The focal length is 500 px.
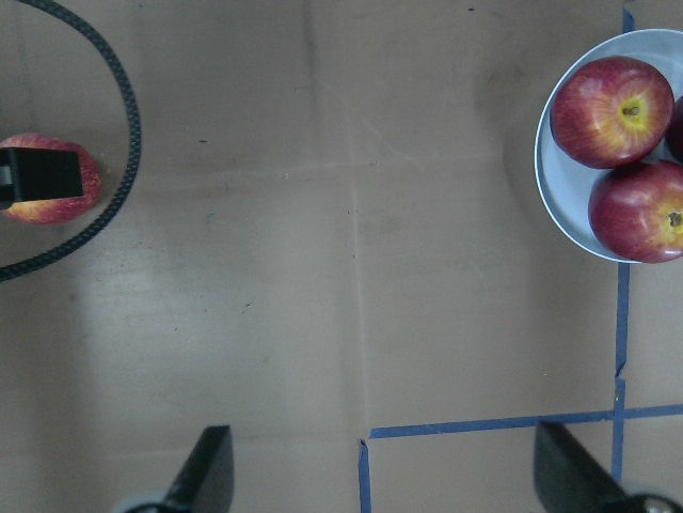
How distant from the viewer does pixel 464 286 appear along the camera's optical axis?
16.95 inches

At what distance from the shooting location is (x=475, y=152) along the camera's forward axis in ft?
1.350

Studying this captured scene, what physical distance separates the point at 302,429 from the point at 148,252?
0.677 feet

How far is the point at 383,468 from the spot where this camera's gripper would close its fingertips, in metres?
0.328

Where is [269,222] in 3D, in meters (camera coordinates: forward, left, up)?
(0.417, 0.062, 0.030)

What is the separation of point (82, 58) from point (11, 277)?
0.191 metres

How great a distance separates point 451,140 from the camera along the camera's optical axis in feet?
1.343

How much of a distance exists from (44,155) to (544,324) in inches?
15.93

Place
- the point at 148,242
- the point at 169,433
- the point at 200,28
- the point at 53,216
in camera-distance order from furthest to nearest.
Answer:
1. the point at 169,433
2. the point at 148,242
3. the point at 200,28
4. the point at 53,216

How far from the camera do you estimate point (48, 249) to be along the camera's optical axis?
1.367ft

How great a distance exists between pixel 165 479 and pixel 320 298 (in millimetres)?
222

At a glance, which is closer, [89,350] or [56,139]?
[56,139]

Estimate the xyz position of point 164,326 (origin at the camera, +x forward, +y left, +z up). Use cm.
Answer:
(43.0, 15.4, -5.9)

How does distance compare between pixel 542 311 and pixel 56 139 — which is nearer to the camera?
pixel 56 139

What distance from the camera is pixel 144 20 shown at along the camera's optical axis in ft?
1.276

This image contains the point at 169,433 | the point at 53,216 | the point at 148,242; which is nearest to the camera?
the point at 53,216

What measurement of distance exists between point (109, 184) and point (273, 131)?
0.143 meters

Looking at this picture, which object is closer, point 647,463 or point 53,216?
point 53,216

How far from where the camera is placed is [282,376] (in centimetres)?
44.0

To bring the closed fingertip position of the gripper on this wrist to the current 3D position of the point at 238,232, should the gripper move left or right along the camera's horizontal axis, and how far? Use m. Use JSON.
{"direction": "left", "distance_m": 0.100}

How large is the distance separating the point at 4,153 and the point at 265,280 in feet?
0.682

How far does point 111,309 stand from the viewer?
426 millimetres

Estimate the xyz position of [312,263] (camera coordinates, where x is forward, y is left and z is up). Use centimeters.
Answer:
(42.4, 2.6, -0.5)

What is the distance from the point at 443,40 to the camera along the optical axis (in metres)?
0.396

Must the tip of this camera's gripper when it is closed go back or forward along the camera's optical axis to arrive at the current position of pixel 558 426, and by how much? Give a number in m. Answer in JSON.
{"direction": "back", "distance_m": 0.020}

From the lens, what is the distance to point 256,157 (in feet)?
1.340

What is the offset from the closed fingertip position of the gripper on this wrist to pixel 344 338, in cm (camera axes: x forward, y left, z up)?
(27.5, 1.1, -1.3)
